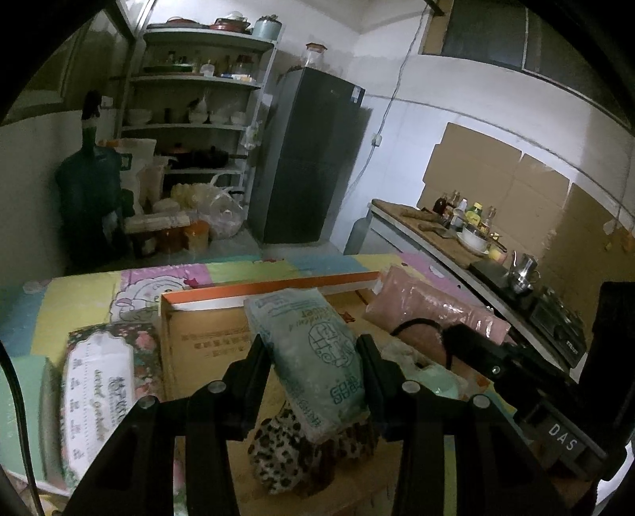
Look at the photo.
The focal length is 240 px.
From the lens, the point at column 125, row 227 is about 0.630 m away.
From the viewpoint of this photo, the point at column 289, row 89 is 1.368 m away.
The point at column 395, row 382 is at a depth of 0.080 m.
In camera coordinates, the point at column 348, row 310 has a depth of 0.307 m.
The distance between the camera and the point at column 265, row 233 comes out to 1.934 m.
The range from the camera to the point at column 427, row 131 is 1.329 m.
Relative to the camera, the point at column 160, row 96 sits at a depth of 1.124 m.
